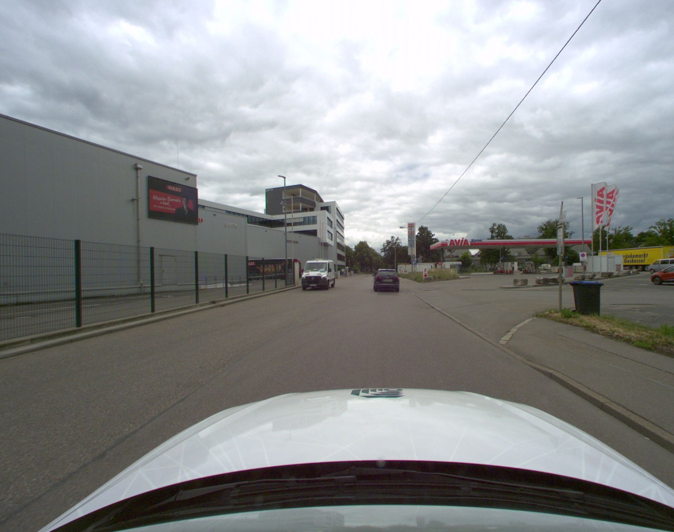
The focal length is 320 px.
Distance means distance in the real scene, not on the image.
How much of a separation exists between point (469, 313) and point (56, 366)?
10.3 m

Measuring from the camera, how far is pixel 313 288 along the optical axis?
25102 millimetres

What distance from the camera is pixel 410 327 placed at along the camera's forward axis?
27.7 ft

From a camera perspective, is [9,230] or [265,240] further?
[265,240]

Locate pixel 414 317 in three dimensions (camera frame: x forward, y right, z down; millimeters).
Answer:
(10255, 2621, 1694)

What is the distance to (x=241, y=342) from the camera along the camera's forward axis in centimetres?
696

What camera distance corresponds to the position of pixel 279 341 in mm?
6888

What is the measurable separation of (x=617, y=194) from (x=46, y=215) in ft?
156

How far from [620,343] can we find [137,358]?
28.7 feet

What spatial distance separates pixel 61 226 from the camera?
66.1 feet

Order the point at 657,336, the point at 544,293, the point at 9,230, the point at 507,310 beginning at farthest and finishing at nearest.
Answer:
the point at 9,230
the point at 544,293
the point at 507,310
the point at 657,336

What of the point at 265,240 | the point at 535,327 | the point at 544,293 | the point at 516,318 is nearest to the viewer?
the point at 535,327

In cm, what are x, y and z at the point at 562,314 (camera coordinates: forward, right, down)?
(819, 639, 137)

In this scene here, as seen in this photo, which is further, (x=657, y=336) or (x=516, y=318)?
(x=516, y=318)

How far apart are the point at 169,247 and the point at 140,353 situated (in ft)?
70.9

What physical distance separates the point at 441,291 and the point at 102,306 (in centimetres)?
1865

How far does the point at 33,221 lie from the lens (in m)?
19.1

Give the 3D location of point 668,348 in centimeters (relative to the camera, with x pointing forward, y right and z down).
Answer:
(479, 572, 140)

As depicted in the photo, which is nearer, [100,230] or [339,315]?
[339,315]

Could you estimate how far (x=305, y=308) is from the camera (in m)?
12.8

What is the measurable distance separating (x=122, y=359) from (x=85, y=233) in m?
19.3

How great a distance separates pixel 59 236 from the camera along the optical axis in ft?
65.6

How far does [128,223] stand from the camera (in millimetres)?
23223
